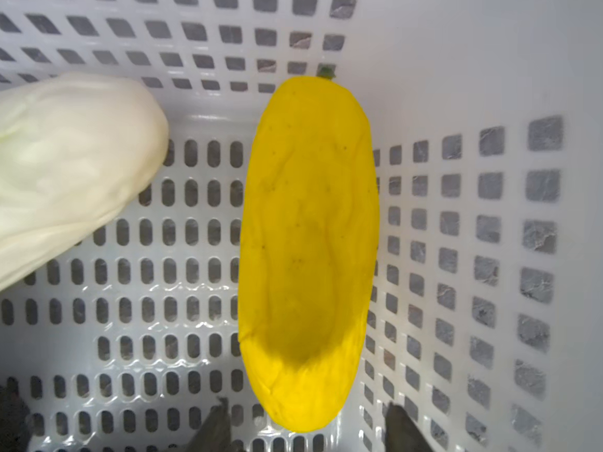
Check whether the distance from the camera to the white perforated basket near (504, 35) exceeds 4in.
[A] No
[B] Yes

[A]

Pixel (267, 380) — depth?
[A] 2in
[B] 5in

[B]

What distance separates pixel (425, 49) from the camera?
[A] 2in
[B] 4in

[B]

What is the depth separation between pixel (41, 87) and pixel (232, 304), the farther of the two?
[A] 2in
[B] 1in

[A]

i need the depth for pixel (292, 239)

4in

Determine whether pixel (300, 349) is positioned at a distance of less than 10in from the camera.
[A] Yes
[B] No

[A]

Pixel (332, 358) is how far from the camera?
[A] 1in
[B] 5in
[C] 3in

[B]

